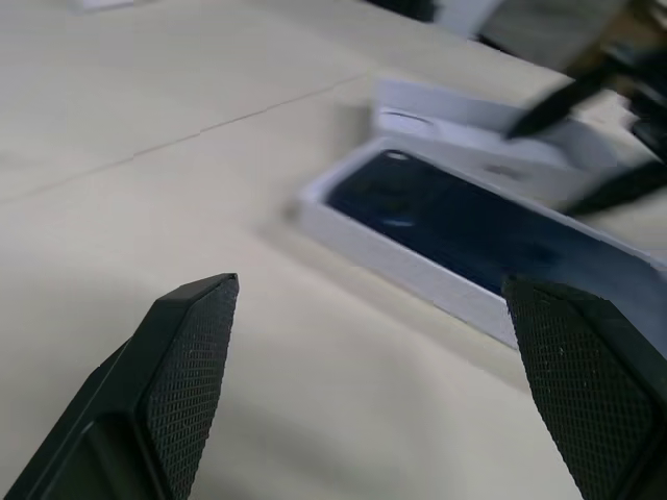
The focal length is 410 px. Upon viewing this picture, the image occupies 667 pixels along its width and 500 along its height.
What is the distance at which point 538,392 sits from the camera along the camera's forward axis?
85 millimetres

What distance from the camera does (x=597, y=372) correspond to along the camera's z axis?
0.217ft

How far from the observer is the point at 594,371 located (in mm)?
67

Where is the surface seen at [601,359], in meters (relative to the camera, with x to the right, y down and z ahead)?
(0.043, 0.018, 0.065)

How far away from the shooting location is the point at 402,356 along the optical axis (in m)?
0.156

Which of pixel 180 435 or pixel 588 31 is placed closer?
pixel 180 435

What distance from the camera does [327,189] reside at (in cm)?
20.7

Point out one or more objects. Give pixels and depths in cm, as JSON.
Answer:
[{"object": "box", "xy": [418, 272], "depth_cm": 18.2}]

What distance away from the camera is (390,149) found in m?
0.247

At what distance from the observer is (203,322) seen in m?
0.078

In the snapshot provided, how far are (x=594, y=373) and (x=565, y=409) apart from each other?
1.2 centimetres

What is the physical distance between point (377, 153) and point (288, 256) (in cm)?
9.2

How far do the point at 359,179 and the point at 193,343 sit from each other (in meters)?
0.159

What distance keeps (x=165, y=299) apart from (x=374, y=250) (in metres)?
0.123

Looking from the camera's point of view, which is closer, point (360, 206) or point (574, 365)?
point (574, 365)

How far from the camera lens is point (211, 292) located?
0.084 m

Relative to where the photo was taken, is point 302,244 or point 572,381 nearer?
point 572,381

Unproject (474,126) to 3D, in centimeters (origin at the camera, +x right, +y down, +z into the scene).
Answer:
(11.6, -10.3, 33.9)
